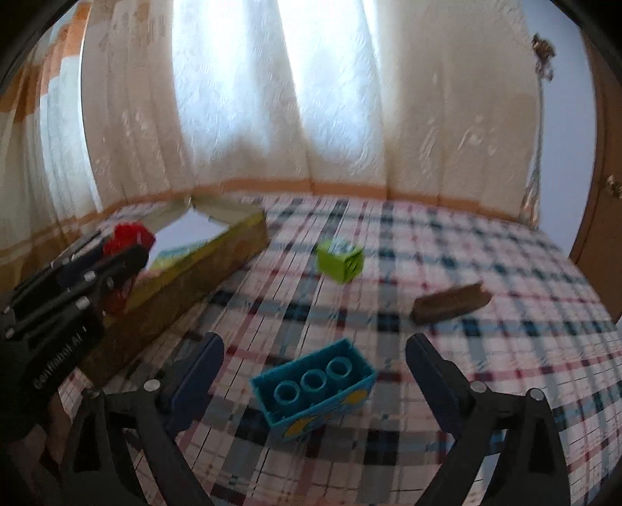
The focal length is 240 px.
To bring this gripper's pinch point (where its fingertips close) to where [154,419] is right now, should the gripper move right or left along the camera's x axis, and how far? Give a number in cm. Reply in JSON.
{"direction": "left", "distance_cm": 4.8}

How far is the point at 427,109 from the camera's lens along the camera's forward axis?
308 millimetres

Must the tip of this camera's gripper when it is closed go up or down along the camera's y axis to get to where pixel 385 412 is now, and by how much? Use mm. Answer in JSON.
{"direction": "down", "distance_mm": 60}

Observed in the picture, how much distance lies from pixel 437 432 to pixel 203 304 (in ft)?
0.76

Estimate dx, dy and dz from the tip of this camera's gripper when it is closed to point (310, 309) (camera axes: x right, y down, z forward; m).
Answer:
(-0.004, 0.002, 0.088)

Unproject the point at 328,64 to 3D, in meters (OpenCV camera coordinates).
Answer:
(0.025, -0.341, 0.292)

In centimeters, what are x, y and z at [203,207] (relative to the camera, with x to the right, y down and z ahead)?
(-18.8, -10.3, 36.9)

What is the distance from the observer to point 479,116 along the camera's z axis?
0.28m

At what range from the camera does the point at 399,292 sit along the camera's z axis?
0.754ft

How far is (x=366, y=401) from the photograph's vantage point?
0.14 meters

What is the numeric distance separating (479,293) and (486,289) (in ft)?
0.12

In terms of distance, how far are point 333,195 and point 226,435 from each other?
1.409 feet

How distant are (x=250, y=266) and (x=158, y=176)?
0.47 meters

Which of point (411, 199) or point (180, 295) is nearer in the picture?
point (180, 295)

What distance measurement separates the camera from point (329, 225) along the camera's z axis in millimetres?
358

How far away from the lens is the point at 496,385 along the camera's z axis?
0.13 m

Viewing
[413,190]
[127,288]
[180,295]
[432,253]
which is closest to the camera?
[127,288]

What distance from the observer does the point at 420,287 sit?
234 mm

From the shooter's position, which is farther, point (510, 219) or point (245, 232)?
point (510, 219)

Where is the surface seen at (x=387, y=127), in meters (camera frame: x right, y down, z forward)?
(0.129, -0.247, 0.355)

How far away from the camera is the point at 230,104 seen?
398 mm

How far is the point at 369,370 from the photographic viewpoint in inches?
4.65

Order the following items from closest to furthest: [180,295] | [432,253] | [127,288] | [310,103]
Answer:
1. [127,288]
2. [180,295]
3. [432,253]
4. [310,103]

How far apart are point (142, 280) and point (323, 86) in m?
0.39

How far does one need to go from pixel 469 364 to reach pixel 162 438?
0.670ft

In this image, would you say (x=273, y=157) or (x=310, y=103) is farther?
(x=273, y=157)

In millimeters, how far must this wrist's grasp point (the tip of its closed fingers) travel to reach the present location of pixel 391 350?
82
